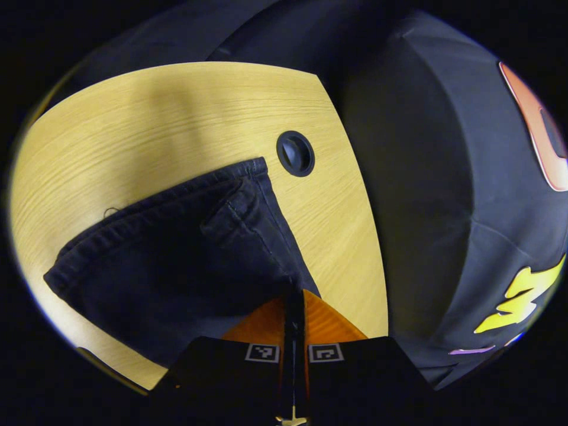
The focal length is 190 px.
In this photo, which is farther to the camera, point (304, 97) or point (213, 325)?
point (304, 97)

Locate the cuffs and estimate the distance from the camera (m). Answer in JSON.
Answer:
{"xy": [176, 248], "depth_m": 0.104}

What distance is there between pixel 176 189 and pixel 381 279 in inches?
15.51

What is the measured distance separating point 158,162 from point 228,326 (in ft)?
0.462

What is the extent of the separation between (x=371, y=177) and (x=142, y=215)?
0.972 feet

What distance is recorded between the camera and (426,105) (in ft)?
0.485

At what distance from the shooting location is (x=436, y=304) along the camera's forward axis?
0.288 metres

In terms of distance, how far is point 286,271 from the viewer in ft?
0.486

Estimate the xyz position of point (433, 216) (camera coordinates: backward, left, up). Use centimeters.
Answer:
(-22.4, -22.7, -0.5)

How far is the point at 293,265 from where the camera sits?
6.14 inches

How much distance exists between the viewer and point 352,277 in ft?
0.802

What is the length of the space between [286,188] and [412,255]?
11.22 inches

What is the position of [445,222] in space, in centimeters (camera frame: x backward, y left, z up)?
(-21.2, -24.5, -1.4)

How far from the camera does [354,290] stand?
250mm

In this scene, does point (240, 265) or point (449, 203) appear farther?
point (449, 203)

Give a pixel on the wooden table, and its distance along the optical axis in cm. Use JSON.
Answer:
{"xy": [158, 130], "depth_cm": 9.6}

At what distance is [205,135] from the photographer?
0.391 feet

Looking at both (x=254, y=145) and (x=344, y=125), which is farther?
(x=344, y=125)

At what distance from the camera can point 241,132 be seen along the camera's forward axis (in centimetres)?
14.1
